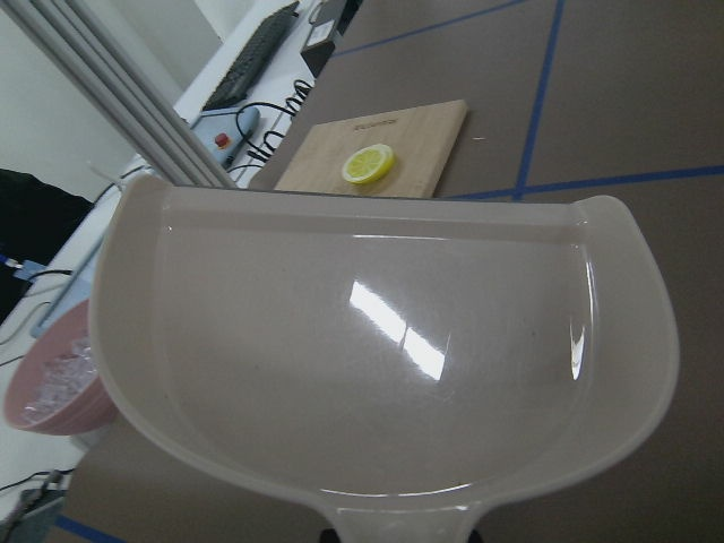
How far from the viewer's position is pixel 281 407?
21.9cm

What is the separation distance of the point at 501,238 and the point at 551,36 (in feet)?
1.710

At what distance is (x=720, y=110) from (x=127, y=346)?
1.695 feet

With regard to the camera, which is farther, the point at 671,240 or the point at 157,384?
the point at 671,240

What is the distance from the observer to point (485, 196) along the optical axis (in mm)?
539

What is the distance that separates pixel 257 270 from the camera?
248mm

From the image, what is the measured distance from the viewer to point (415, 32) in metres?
0.846

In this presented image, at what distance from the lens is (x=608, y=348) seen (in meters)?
0.215

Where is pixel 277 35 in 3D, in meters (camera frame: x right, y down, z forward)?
(-0.221, -0.623, 1.371)

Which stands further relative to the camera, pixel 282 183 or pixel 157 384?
pixel 282 183

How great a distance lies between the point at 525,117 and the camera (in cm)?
58.7

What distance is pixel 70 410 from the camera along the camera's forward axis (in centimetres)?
59.9

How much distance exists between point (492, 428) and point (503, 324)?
4.8 cm

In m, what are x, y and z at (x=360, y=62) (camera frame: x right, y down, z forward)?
(-0.004, -0.350, 0.869)

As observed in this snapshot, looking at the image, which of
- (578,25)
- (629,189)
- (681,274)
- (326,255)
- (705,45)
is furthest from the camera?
(578,25)

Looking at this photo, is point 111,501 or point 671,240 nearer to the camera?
point 671,240

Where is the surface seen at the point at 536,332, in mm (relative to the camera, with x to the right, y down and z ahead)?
(77, 25, 232)

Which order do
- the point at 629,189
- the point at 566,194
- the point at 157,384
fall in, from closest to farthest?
the point at 157,384
the point at 629,189
the point at 566,194

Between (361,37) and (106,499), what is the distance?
2.627 ft

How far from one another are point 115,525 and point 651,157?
1.954 feet

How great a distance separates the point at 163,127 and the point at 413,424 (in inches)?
20.93

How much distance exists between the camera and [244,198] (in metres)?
0.258

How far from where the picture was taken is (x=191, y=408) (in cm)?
21.0
